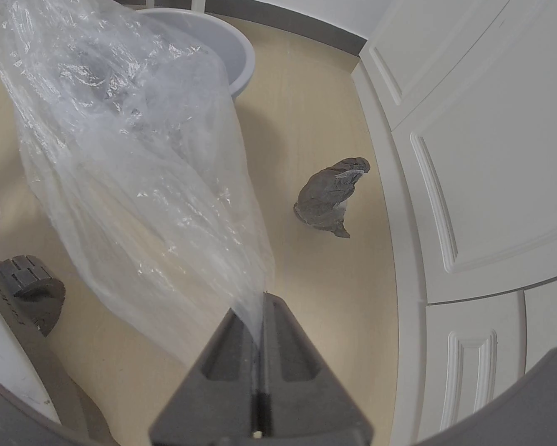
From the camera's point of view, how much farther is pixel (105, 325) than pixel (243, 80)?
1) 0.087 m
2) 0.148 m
1
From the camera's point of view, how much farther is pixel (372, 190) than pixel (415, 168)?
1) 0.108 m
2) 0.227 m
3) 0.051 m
1
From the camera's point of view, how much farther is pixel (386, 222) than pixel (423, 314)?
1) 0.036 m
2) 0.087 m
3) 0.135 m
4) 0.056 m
3
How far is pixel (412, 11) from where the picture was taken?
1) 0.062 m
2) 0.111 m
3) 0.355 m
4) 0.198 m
3
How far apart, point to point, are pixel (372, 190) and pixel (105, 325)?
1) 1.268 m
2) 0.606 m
2
